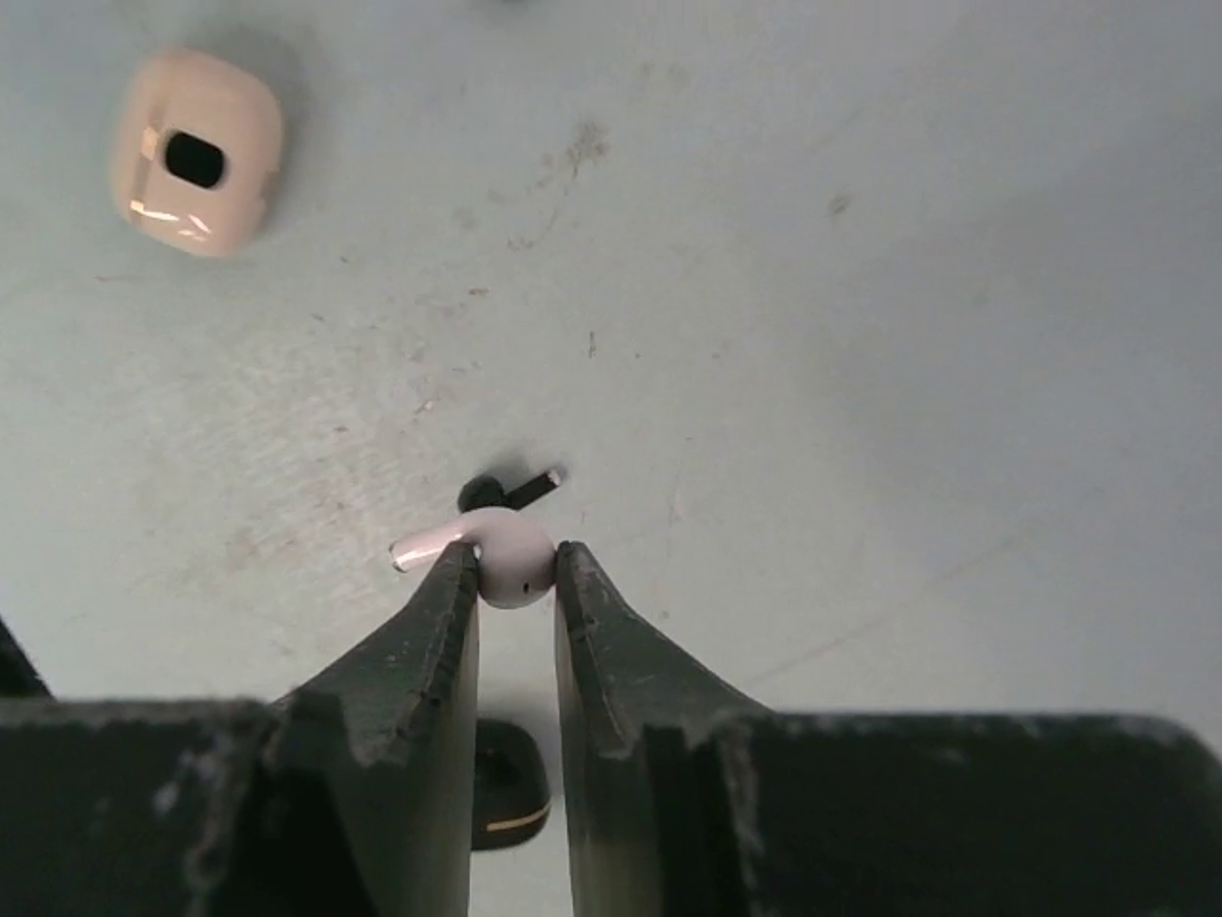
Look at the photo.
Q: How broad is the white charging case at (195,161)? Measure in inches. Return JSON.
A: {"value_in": 1.8}
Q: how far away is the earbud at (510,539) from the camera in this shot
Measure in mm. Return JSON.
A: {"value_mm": 141}
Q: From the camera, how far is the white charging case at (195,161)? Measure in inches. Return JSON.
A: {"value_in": 8.8}
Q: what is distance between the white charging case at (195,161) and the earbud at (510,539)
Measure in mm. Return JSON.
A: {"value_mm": 154}
